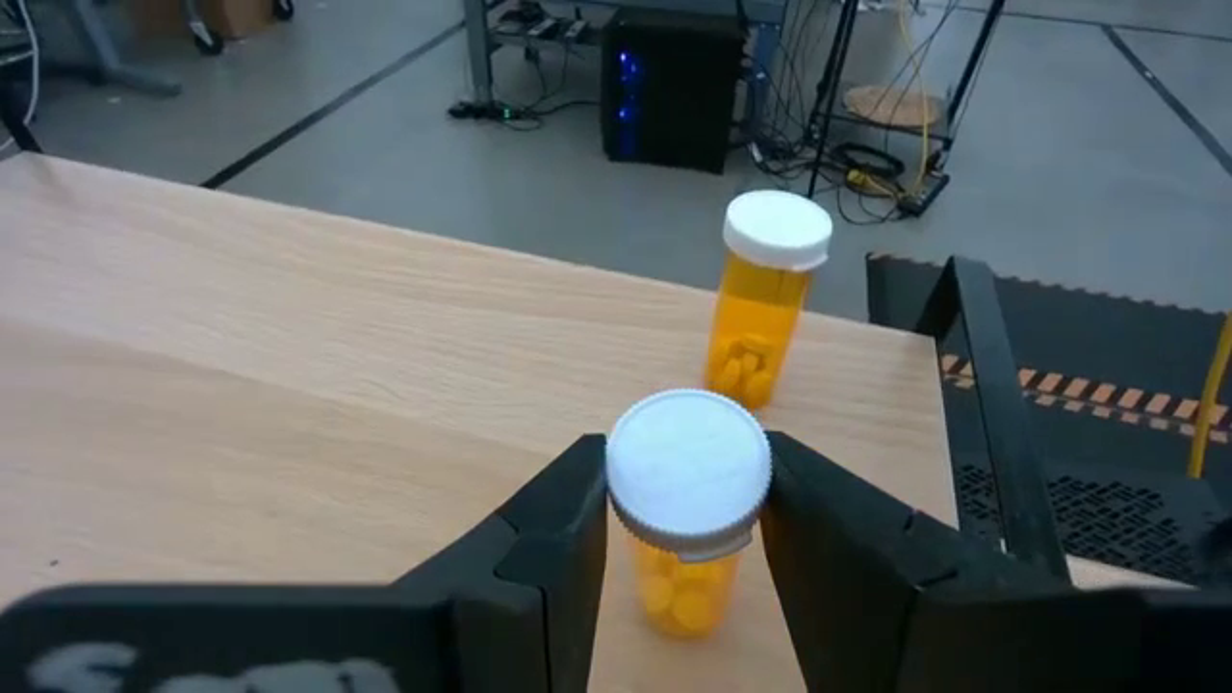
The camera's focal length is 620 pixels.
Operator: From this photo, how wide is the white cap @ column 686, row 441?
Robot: 2.5 cm
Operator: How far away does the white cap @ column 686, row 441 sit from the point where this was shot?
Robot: 9.6 cm
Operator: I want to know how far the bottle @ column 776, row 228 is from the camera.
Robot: 15.3 cm
